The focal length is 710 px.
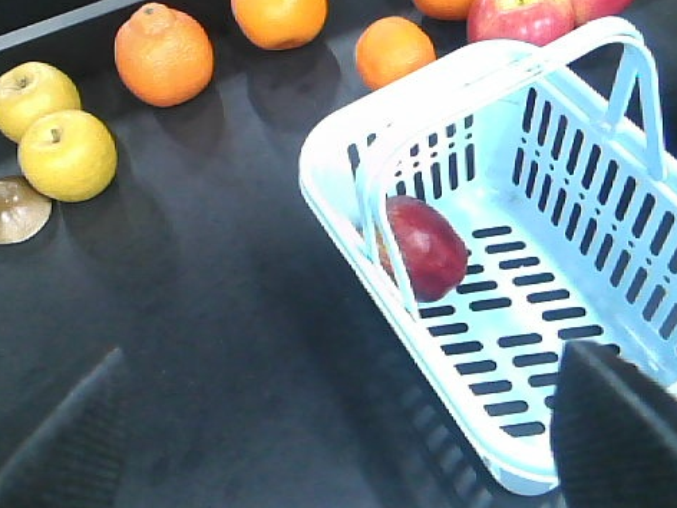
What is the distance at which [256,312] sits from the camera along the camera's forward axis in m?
0.581

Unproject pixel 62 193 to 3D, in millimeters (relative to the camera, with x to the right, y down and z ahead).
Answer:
(-245, -54, 636)

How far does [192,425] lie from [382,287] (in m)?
0.212

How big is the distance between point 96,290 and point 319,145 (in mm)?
271

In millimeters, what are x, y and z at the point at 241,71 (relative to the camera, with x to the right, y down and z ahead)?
(-101, -191, 737)

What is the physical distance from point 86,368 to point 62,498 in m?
0.019

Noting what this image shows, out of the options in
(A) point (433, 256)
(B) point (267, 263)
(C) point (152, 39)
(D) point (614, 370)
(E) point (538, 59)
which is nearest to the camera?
(D) point (614, 370)

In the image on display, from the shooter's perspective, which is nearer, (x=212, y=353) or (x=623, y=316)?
(x=623, y=316)

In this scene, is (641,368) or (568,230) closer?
(641,368)

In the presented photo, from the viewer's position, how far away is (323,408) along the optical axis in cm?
53.1

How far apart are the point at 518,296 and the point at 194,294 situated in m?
0.262

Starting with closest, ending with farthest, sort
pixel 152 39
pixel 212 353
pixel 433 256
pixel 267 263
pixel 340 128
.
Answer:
pixel 340 128
pixel 433 256
pixel 212 353
pixel 267 263
pixel 152 39

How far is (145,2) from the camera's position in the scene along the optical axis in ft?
2.334

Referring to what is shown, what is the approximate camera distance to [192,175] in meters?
0.667

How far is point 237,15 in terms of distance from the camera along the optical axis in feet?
2.293

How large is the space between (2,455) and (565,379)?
0.083 metres

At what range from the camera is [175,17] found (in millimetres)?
673

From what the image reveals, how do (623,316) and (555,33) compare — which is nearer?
(623,316)

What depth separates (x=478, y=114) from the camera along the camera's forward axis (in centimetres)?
53.7

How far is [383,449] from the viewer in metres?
0.510

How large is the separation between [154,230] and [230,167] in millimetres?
91

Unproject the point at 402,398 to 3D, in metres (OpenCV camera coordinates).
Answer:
(0.046, 0.105, 0.527)

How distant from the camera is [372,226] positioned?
1.246ft
